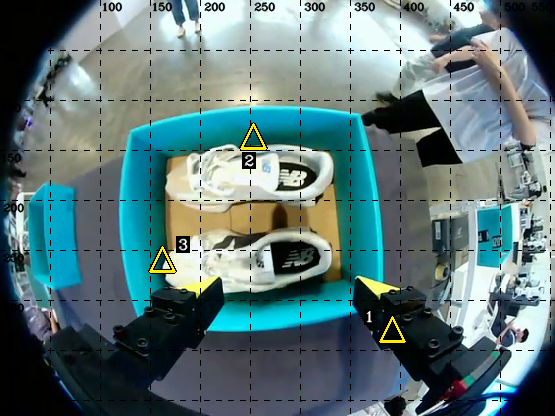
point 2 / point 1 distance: 31.4 cm
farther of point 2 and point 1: point 2
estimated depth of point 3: 28.3 cm
